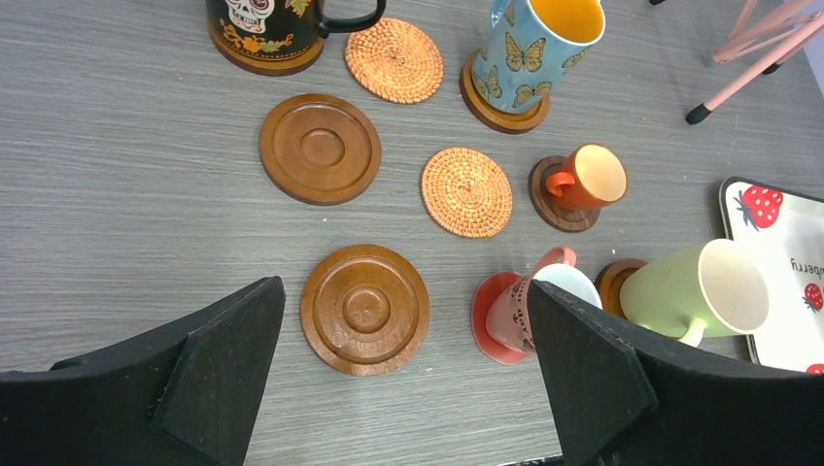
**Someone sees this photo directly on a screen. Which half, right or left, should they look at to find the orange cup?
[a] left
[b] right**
[b] right

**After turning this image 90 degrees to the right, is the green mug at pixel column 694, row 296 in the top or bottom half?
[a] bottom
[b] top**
[a] bottom

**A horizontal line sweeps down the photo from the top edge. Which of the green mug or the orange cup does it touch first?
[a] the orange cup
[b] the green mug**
[a] the orange cup

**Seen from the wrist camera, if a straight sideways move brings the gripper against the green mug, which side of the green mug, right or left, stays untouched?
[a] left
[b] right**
[b] right

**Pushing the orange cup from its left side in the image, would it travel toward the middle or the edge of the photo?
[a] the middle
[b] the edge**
[b] the edge

